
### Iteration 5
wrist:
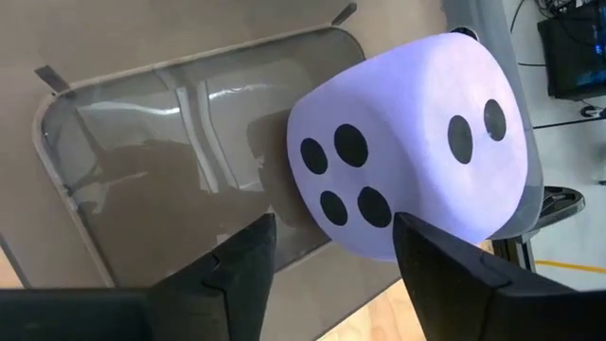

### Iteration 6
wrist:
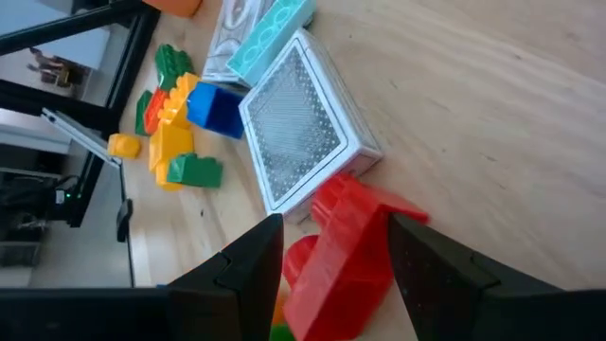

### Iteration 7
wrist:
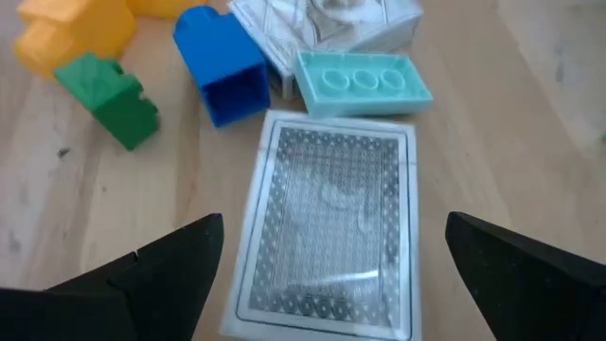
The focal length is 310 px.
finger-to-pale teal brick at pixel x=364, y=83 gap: 7.7 centimetres
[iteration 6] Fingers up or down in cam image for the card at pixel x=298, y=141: up
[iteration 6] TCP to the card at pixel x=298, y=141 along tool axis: 5.7 centimetres
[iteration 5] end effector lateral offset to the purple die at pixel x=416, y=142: right by 2.6 centimetres
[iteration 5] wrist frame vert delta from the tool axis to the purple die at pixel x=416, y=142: up by 2.9 centimetres
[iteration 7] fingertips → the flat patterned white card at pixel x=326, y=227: 0.8 centimetres
